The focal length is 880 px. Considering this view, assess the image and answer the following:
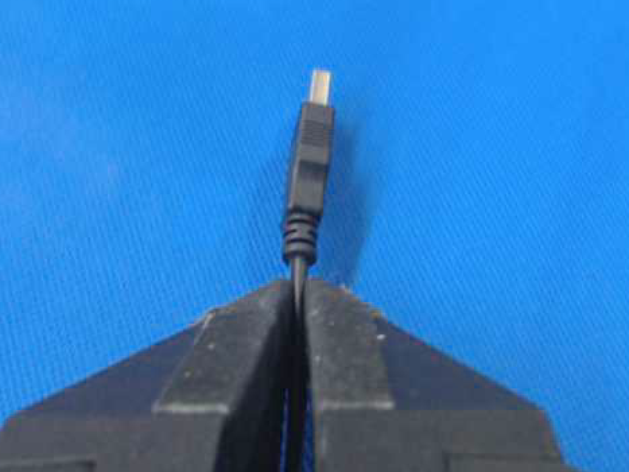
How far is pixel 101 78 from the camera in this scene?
19.4cm

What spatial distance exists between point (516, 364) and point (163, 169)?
81 mm

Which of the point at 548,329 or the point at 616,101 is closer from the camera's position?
the point at 548,329

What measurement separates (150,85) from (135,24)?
0.75 inches

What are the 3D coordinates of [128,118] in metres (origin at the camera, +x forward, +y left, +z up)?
(0.189, 0.040, 0.025)

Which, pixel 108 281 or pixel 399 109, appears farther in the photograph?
pixel 399 109

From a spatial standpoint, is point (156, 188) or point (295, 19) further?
point (295, 19)

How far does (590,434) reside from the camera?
15.8 centimetres

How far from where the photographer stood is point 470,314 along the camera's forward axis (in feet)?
0.550

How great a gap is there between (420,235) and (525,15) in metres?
0.069

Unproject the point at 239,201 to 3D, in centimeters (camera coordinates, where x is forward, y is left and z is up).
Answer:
(17.8, 1.5, 0.7)

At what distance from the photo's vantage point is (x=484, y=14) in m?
0.211

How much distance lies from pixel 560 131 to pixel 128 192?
94 millimetres

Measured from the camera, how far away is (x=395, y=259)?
0.569 feet

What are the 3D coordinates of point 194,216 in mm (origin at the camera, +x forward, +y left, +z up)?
(176, 24, 4)

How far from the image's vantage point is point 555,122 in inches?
7.65

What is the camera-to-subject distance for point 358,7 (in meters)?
0.210

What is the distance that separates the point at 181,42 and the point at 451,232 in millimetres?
76

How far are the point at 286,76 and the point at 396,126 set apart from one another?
0.027 meters

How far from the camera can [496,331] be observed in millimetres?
166

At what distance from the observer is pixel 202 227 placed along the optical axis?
175mm
